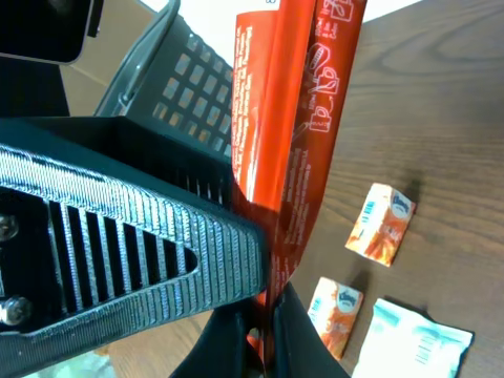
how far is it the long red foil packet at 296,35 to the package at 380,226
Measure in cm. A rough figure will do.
About 30 centimeters
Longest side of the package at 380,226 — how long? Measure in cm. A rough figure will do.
About 7 centimeters
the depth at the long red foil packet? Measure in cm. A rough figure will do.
About 7 centimeters
